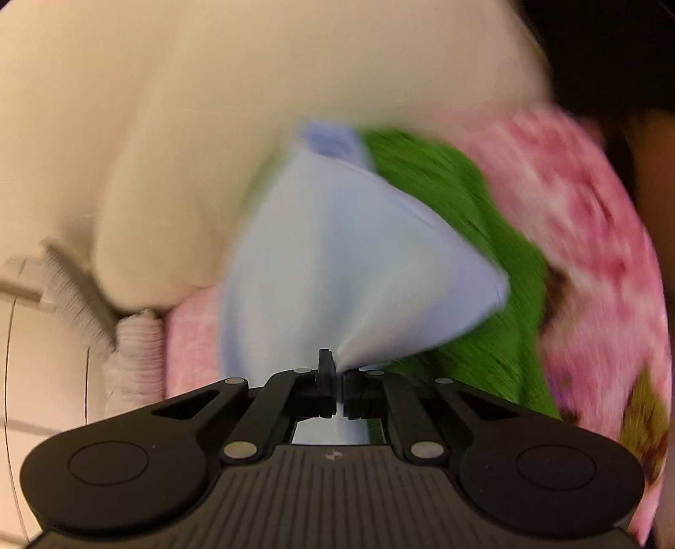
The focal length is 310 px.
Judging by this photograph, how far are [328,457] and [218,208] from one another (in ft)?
1.188

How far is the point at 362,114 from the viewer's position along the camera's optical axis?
23.8 centimetres

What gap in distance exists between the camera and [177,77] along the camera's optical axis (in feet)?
0.766

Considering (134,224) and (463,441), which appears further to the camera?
(134,224)

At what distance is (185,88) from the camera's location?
9.45 inches

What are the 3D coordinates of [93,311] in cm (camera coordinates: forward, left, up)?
(72.0, 70.2, -6.5)

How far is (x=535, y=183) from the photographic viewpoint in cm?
17.1

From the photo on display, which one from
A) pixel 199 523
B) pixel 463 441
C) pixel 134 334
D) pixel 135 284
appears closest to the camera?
pixel 199 523

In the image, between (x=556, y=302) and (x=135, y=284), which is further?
(x=135, y=284)

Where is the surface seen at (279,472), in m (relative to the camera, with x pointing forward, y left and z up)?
(0.051, 0.011, -0.034)

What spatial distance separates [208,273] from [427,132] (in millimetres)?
425

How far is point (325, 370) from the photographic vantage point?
105mm

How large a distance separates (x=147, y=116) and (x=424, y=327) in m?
0.368

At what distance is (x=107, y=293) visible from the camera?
69.2 cm

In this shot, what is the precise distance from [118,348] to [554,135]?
3.203 ft

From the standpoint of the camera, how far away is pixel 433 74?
0.683 feet

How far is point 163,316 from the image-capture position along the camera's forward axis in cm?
79.4

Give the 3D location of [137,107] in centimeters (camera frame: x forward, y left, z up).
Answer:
(28.3, 24.2, 22.1)

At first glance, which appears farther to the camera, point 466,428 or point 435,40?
point 435,40

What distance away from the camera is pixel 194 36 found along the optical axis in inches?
7.85

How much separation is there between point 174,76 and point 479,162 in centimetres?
29.6

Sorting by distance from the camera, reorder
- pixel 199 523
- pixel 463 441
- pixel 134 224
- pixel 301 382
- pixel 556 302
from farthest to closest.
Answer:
pixel 134 224 → pixel 556 302 → pixel 301 382 → pixel 463 441 → pixel 199 523

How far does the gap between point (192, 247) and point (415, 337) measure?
0.430 meters
